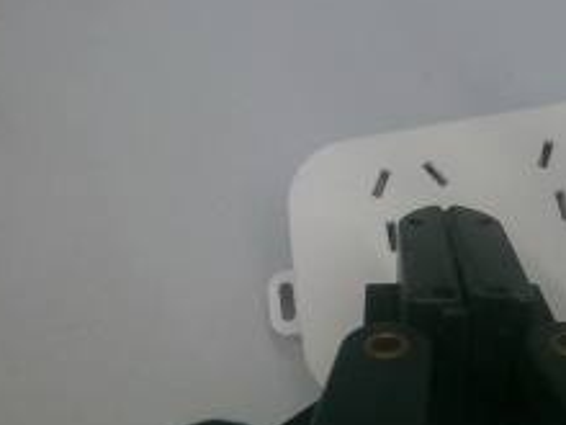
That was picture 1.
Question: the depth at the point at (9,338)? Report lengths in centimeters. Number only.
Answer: 17.7

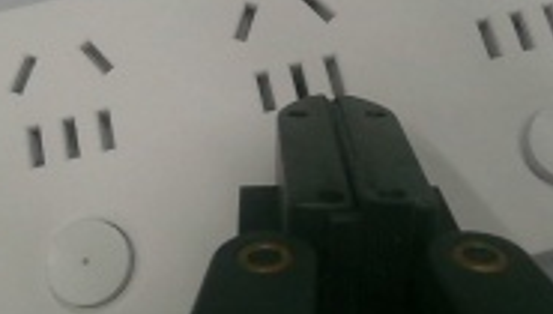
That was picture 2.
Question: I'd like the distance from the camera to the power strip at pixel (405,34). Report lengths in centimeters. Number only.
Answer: 11.7

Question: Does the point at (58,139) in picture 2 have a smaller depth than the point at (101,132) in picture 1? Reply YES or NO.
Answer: YES

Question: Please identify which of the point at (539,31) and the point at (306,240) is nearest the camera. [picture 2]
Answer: point at (306,240)

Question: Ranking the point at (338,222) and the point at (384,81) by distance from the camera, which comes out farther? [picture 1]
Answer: point at (384,81)

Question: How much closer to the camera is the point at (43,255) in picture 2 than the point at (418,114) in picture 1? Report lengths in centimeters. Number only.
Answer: 6.7

